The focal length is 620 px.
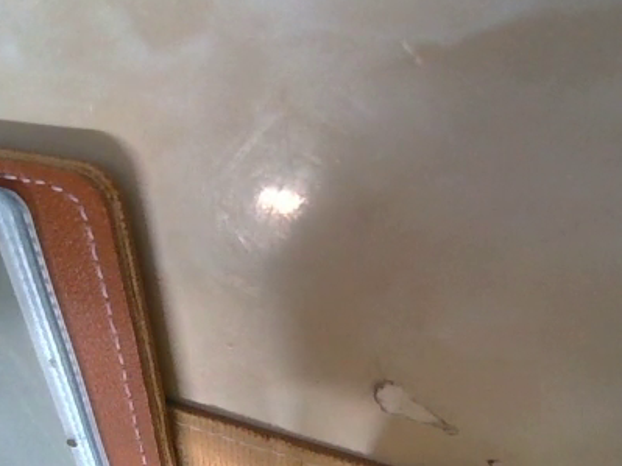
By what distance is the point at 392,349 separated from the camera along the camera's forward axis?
76 millimetres

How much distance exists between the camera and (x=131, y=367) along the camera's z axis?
8.7 cm

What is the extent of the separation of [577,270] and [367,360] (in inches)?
1.13

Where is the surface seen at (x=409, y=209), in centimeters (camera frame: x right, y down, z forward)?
(1.0, -0.2, 6.6)

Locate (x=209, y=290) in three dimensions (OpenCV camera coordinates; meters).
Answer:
(-0.014, 0.008, 0.082)

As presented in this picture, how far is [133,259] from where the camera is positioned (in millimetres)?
81

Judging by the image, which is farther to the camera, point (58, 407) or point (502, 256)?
point (58, 407)

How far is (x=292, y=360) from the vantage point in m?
0.083

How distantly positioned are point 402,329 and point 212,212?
0.089 feet

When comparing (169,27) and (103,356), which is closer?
(169,27)

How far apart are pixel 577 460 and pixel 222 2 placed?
67 millimetres

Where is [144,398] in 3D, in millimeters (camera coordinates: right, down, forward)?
(-25, 25, 90)

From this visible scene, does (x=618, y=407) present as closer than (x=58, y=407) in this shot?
Yes

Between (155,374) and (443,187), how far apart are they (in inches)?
2.06

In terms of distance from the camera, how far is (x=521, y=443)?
0.076 m

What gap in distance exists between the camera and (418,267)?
0.069 meters

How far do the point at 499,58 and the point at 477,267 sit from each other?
22 mm

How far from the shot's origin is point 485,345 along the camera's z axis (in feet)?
0.231

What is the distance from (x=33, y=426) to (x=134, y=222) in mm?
43

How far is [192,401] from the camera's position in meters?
0.095

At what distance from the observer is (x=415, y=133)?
61 millimetres
